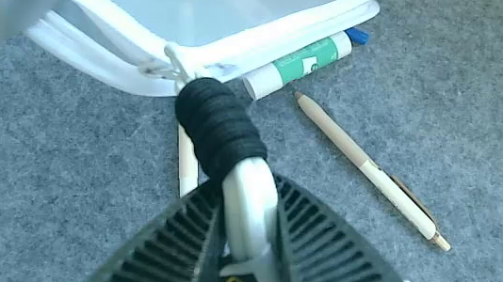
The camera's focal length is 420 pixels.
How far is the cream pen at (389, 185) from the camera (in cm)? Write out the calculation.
Real span ≈ 14.8 cm
Endpoints: (299, 92), (450, 248)
Span in pixels = √((450 - 299)² + (248 - 92)²) = 217 px
Depth = focal length × real span / span in pixels = 420 × 14.8 / 217 = 28.6 cm
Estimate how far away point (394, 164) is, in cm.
30.6
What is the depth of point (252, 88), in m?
0.293
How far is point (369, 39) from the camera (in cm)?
34.0
